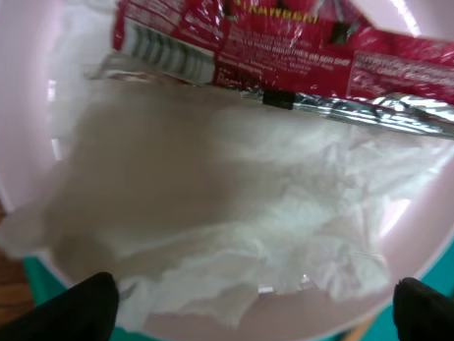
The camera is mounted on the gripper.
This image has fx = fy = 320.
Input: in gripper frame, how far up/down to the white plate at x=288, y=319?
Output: down: 5.7 cm
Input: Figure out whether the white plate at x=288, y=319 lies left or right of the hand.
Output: right
